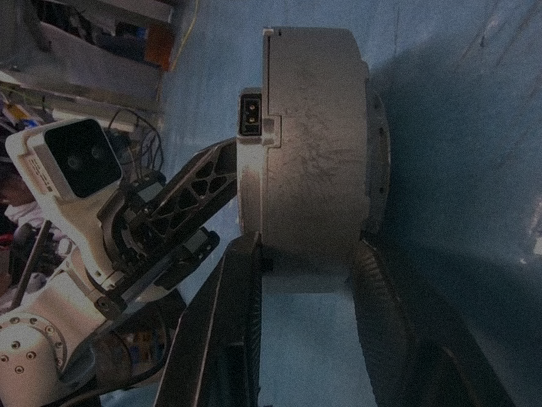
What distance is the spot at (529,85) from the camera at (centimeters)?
8.0 centimetres
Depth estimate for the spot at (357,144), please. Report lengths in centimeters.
8.2 centimetres
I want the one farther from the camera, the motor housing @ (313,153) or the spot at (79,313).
the spot at (79,313)
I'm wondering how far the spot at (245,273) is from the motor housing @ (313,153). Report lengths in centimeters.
3.4 centimetres
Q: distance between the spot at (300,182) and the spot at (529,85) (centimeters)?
6.0 centimetres
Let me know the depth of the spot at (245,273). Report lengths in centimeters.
7.3 centimetres
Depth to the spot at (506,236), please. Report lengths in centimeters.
8.2 centimetres
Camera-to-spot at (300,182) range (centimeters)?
8.3 centimetres
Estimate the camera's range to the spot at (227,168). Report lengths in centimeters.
14.4 centimetres
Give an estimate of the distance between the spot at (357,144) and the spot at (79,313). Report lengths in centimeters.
21.2 centimetres
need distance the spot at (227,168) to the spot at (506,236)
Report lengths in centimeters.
10.1 centimetres
